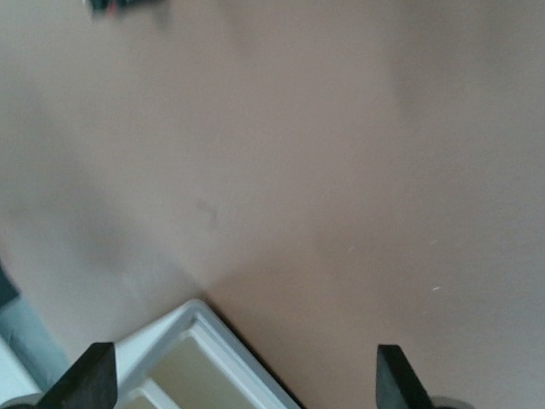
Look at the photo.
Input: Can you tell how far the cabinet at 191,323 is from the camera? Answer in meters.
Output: around 0.413 meters
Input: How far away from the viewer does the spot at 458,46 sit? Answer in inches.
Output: around 8.0 inches
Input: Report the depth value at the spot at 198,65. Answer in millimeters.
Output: around 289 millimeters
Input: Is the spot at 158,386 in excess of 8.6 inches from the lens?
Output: yes
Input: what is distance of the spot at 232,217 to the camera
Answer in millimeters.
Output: around 350 millimeters
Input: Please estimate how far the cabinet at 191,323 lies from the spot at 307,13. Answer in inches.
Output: around 11.6 inches
